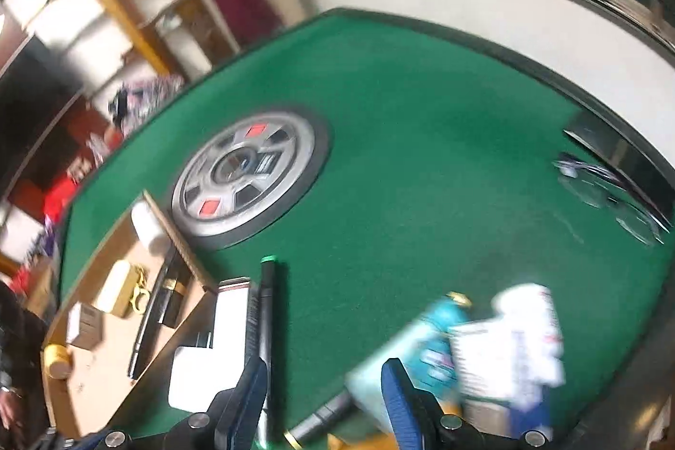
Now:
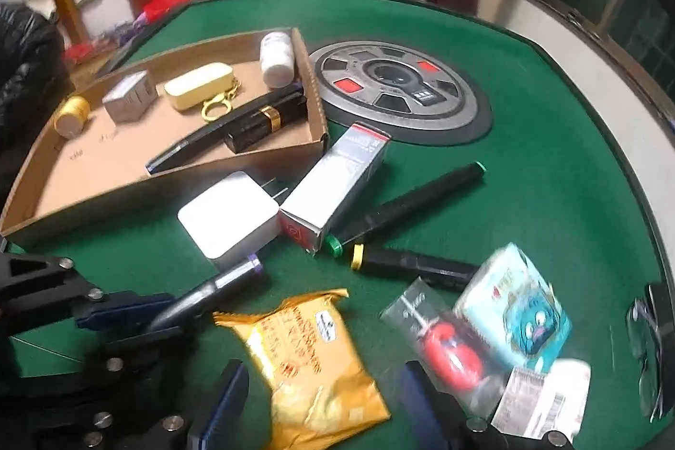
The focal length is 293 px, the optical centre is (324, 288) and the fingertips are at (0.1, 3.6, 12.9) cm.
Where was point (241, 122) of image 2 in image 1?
[159, 307]
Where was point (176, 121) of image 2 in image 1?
[125, 325]
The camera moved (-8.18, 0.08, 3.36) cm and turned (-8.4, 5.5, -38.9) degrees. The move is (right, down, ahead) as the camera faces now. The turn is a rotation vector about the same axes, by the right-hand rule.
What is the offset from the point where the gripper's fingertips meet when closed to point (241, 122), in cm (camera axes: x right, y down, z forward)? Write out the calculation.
In image 1: (159, 307)
Lens distortion: too large to triangulate
Estimated depth ≈ 20.3 cm
Right of the camera ≈ -6.7 cm
Down from the camera ≈ -13.4 cm
From the fingertips = (right, down, depth) - fingertips = (-6.7, -13.4, 20.3) - (0.1, 3.6, 12.9) = (-6.8, -17.0, 7.4) cm
Would the fingertips close on that exact spot? no
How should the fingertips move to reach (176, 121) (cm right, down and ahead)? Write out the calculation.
In image 1: (125, 325)
Lens distortion: too large to triangulate
Estimated depth ≈ 22.2 cm
Right of the camera ≈ -14.1 cm
Down from the camera ≈ -16.0 cm
From the fingertips = (right, down, depth) - fingertips = (-14.1, -16.0, 22.2) - (0.1, 3.6, 12.9) = (-14.2, -19.6, 9.3) cm
Would the fingertips close on that exact spot? no
